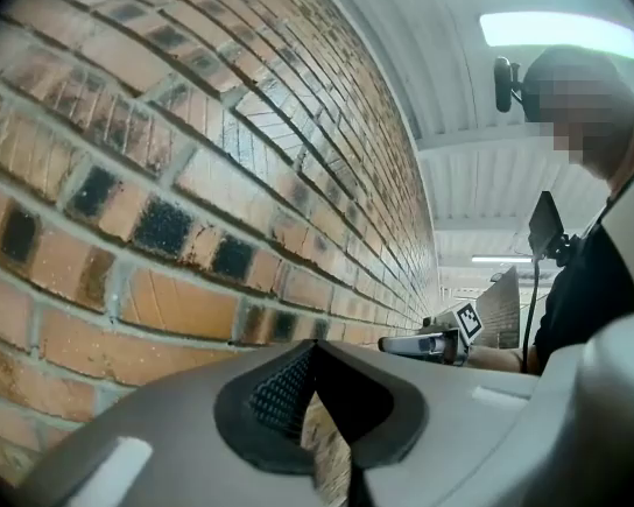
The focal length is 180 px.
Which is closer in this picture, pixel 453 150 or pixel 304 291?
pixel 304 291

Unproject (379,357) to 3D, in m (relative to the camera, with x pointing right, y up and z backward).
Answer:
(0.032, -0.053, -0.080)

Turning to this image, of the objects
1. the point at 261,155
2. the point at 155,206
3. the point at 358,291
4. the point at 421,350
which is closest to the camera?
the point at 155,206

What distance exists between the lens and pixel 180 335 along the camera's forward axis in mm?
133

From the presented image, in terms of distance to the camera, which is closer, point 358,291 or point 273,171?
point 273,171

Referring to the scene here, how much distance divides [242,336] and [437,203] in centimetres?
303.2

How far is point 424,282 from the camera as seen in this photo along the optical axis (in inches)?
58.64

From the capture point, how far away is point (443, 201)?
2263mm

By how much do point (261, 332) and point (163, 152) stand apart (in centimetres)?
22.5

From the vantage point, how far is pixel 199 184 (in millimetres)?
150

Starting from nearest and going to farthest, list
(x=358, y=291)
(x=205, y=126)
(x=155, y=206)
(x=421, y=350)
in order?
(x=155, y=206) < (x=205, y=126) < (x=421, y=350) < (x=358, y=291)

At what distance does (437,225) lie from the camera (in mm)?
2688

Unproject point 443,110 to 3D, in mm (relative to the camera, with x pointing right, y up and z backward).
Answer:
(1199, 1358, -1177)

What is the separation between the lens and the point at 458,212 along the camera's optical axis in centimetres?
238.7

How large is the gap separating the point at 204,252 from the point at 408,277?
3.013 feet

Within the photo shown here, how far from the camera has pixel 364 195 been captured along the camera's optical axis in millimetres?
432

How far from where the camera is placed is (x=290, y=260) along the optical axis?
0.800ft

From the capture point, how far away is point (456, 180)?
71.91 inches

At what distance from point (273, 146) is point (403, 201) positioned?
0.756 meters

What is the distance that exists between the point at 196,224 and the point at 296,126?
0.221 m

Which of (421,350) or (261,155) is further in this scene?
(421,350)

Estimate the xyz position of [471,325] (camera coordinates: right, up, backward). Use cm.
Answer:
(26.8, -12.5, -23.5)

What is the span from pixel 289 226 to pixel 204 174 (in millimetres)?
126
